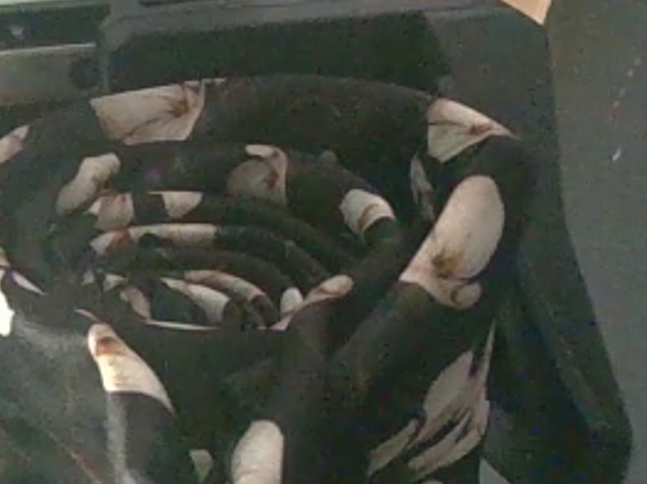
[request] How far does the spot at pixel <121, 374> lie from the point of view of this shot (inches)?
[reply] 3.3 inches.
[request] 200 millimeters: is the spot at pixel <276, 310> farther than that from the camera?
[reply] No.
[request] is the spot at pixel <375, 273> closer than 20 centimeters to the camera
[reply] Yes.
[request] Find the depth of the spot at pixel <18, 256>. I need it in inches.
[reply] 4.0 inches.
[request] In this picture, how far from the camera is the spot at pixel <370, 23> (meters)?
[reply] 0.154 meters.
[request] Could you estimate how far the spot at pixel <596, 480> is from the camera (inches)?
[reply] 4.9 inches.
